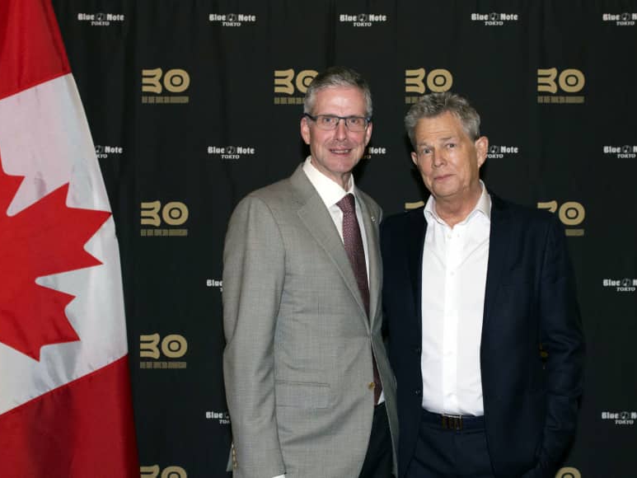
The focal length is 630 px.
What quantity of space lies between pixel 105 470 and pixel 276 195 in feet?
4.90

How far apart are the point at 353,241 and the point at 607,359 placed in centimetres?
217

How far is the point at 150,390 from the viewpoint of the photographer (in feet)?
11.9

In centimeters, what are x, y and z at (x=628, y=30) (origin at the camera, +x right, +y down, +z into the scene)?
(177, -119, 364)

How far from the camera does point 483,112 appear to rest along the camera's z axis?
11.9 feet

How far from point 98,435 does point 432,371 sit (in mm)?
1462

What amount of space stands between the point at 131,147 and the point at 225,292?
189cm

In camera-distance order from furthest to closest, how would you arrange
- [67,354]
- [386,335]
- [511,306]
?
[386,335] → [67,354] → [511,306]

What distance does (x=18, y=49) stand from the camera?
8.88 ft

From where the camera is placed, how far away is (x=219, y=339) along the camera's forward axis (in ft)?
11.9

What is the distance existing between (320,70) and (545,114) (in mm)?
1313

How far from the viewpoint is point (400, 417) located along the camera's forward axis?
2.31m

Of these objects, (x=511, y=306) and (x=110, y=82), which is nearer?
(x=511, y=306)

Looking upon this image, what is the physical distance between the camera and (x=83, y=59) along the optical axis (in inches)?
142

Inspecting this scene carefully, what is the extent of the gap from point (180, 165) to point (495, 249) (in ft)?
6.74

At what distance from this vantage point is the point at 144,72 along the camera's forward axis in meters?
3.64

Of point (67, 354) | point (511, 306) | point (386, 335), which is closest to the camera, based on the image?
point (511, 306)

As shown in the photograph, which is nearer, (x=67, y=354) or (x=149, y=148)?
(x=67, y=354)

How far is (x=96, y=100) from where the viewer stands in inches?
143

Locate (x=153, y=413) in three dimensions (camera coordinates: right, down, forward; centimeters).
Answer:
(-95, 100, 362)

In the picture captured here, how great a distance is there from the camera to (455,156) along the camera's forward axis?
2.25 m

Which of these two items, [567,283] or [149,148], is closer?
[567,283]

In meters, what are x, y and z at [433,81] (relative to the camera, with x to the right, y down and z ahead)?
(0.66, -0.90, 3.63)
